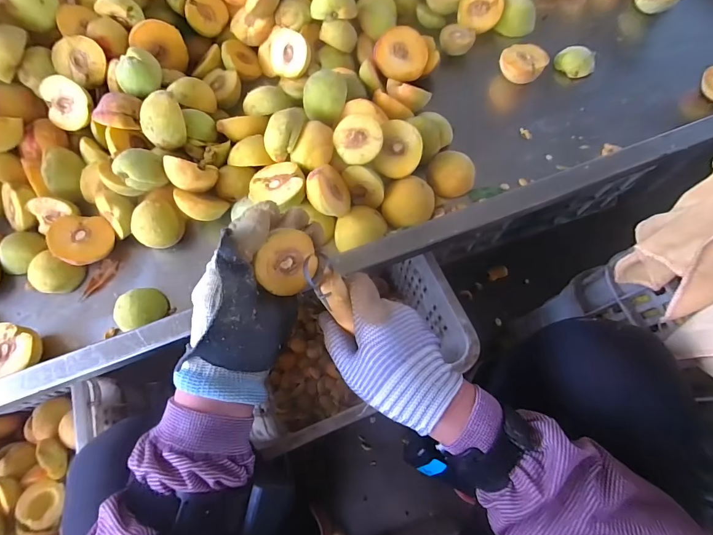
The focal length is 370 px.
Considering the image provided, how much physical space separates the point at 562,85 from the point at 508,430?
51.1 cm

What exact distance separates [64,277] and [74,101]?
0.724 feet

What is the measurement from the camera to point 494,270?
33.30 inches

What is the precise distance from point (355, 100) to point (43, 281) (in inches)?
16.92

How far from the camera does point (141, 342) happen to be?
14.25 inches

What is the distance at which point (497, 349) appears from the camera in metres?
0.798

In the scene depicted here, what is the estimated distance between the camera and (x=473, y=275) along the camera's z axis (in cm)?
84.7

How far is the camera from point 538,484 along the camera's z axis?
25.4cm

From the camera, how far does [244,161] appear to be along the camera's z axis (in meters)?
0.453

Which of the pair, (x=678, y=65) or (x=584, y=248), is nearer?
(x=678, y=65)

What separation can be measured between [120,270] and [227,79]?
297 millimetres

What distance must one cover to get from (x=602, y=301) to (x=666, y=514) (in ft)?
0.972

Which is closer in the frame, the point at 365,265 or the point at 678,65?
the point at 365,265

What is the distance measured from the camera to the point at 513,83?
1.778 feet

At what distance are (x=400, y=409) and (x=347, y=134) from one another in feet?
0.993

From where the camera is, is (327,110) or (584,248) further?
(584,248)

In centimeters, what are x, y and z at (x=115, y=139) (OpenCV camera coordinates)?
(-30.1, -15.9, 45.5)

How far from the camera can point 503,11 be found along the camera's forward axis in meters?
0.563

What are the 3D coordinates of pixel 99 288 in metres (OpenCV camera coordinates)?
(-0.313, 0.025, 0.442)

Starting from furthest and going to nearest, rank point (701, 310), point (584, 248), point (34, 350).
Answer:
point (584, 248) > point (34, 350) > point (701, 310)

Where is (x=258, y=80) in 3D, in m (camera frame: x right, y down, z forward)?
(-0.150, -0.286, 0.565)

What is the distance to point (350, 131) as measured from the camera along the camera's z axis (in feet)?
1.403

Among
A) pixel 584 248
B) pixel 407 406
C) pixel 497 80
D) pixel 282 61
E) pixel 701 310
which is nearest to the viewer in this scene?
pixel 407 406
